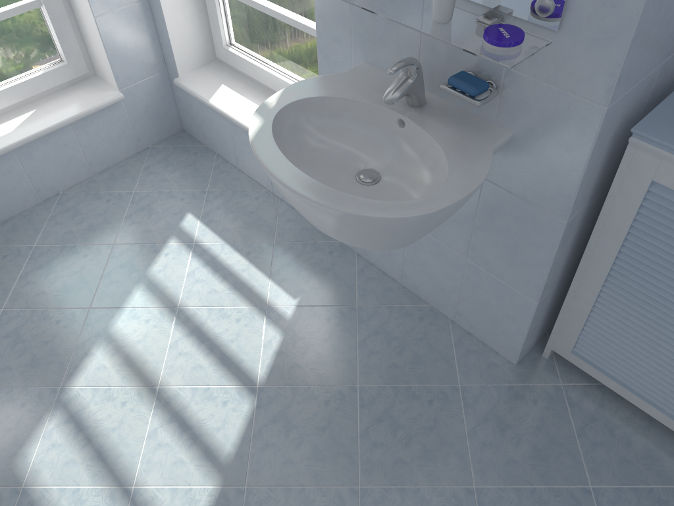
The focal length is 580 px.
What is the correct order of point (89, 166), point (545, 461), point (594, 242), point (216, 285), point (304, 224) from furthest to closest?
point (89, 166) → point (304, 224) → point (216, 285) → point (545, 461) → point (594, 242)

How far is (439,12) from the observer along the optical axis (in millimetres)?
1260

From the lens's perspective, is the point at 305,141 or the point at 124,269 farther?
the point at 124,269

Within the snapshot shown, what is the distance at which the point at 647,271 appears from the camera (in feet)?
4.91

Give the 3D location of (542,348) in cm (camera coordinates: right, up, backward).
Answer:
(70, -33, -200)

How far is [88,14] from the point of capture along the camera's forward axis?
2.38 m

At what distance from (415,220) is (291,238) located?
119 centimetres

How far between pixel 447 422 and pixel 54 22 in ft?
7.28

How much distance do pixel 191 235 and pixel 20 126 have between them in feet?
2.77

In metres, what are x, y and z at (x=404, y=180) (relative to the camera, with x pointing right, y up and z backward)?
(0.18, 0.19, -1.53)

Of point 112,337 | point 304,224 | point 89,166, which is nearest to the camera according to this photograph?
point 112,337

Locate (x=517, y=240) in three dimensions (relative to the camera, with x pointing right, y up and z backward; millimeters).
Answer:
(506, 34, -1640)

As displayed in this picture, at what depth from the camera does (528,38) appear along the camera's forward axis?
123 cm

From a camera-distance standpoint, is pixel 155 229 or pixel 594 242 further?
pixel 155 229

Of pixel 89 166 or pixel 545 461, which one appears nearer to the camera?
pixel 545 461

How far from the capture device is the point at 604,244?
1546 mm

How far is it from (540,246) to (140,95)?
196 cm

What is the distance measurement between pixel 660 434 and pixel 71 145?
252 cm

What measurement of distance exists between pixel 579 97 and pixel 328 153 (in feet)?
2.15

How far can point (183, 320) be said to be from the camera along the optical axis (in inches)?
84.0

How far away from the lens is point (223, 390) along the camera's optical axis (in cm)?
193

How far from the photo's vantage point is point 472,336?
6.72ft

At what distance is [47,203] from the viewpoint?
260 centimetres
